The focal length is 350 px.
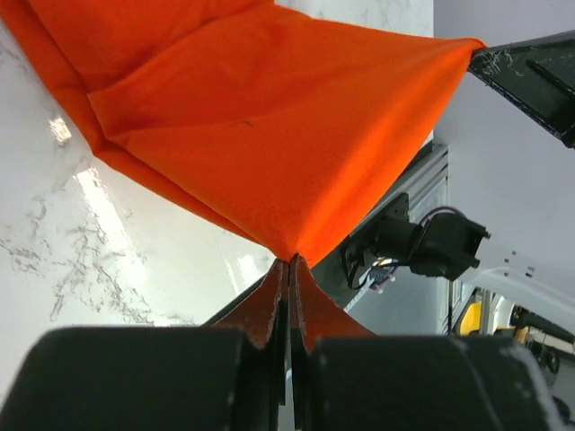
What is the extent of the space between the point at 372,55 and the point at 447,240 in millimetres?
322

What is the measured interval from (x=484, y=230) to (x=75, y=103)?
1.570ft

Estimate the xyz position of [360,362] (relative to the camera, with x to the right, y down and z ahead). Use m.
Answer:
(0.006, 0.013, 0.032)

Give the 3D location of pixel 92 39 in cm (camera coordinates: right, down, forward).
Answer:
(-12.3, -10.9, 21.5)

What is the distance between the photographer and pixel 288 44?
258 millimetres

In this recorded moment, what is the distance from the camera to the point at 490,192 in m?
0.730

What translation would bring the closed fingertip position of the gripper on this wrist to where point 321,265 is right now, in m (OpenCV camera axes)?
(0.039, 0.046, 0.320)

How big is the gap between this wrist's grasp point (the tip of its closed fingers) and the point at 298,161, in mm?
51

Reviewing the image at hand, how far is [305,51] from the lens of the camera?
24.6cm

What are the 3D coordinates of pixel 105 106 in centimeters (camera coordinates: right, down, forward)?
(-12.1, -7.1, 22.5)

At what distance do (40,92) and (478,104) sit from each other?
69.1 centimetres

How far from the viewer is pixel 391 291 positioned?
0.668m

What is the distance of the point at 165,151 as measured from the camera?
201 mm

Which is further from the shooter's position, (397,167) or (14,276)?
(14,276)

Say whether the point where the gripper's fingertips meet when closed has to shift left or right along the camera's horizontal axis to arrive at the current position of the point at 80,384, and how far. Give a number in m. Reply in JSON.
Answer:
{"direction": "left", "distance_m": 0.017}

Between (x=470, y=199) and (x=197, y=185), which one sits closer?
(x=197, y=185)

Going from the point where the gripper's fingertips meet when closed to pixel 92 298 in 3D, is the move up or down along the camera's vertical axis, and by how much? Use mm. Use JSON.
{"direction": "down", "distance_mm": 42}

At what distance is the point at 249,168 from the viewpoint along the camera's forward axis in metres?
0.175

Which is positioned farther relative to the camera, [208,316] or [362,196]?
[208,316]

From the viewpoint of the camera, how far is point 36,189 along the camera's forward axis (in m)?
0.219

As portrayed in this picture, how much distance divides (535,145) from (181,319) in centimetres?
67.0

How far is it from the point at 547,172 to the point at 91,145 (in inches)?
28.89

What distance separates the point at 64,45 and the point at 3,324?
177 millimetres

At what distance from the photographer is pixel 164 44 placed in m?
0.246

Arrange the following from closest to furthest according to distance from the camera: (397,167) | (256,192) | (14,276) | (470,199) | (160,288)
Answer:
(256,192)
(397,167)
(14,276)
(160,288)
(470,199)

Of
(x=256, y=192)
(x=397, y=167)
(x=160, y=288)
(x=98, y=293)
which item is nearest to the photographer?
(x=256, y=192)

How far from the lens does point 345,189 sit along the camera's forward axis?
0.162m
